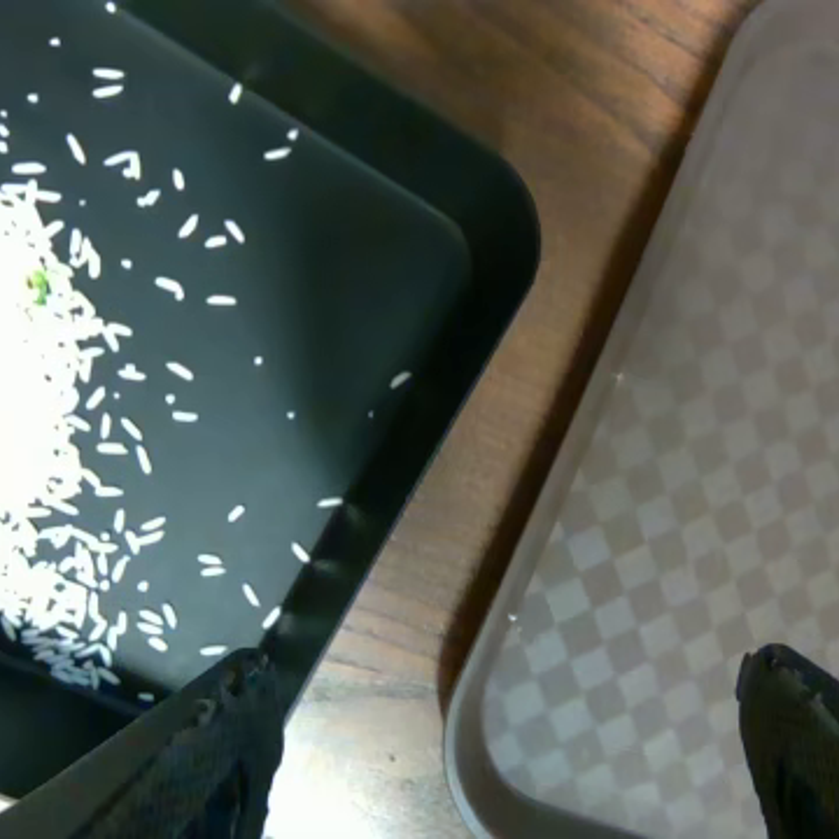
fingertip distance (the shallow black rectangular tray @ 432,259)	154 mm
